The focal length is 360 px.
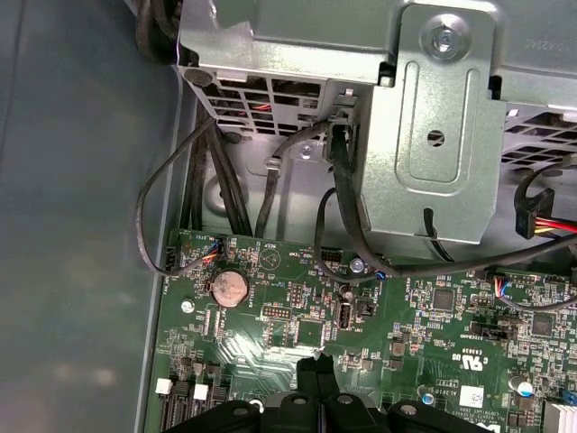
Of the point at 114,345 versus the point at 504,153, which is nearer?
the point at 114,345

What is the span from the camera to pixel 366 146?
0.127m

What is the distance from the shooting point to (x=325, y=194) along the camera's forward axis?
216 mm

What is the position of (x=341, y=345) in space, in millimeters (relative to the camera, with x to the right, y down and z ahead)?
(31, 71, 205)

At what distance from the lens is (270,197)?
222 millimetres

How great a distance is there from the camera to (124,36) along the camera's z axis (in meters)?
0.140

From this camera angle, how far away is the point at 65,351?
12.7 centimetres

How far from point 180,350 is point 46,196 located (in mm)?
129

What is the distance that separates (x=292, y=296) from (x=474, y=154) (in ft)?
0.401

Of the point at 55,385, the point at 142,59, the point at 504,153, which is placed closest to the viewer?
the point at 55,385

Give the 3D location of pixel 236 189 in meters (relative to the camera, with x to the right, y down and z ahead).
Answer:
(-0.031, -0.019, 0.218)

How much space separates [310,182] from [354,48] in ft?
0.333

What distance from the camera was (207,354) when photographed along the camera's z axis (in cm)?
20.6

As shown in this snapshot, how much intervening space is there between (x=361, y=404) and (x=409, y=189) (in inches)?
2.84

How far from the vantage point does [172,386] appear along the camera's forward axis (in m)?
0.195

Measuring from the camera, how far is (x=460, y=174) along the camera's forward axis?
12.5cm

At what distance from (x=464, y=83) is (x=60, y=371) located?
0.580 feet

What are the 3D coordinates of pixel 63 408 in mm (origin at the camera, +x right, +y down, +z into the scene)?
(-82, 68, 130)

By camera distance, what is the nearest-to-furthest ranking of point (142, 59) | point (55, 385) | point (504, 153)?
point (55, 385), point (142, 59), point (504, 153)

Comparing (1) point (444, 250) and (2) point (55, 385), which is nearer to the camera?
(2) point (55, 385)

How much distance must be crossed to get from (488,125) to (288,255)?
4.74 inches

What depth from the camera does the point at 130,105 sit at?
5.98 inches
